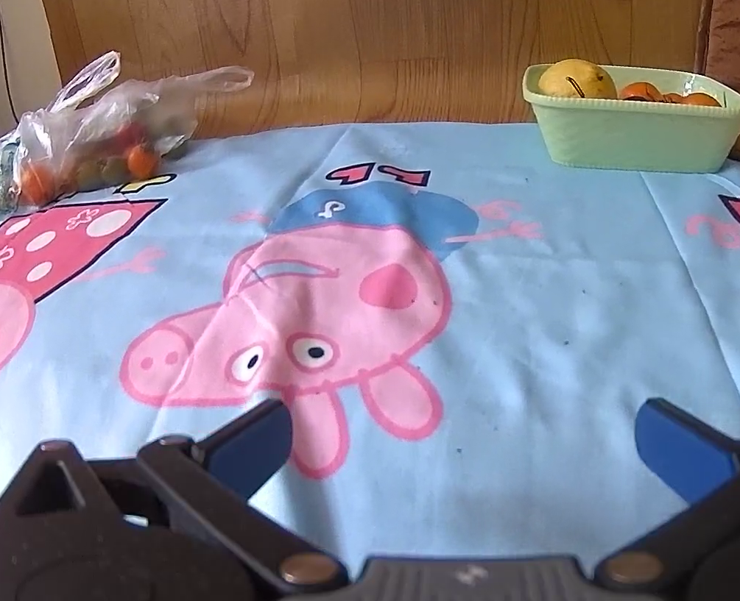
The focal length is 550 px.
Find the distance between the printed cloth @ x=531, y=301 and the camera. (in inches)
Approx. 9.5 inches

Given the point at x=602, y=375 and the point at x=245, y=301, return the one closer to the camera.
The point at x=602, y=375

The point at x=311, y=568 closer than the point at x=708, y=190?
Yes

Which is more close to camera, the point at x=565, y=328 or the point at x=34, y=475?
The point at x=34, y=475

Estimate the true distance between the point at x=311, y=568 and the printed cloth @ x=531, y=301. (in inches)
Approx. 7.7 inches

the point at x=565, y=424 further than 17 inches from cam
No

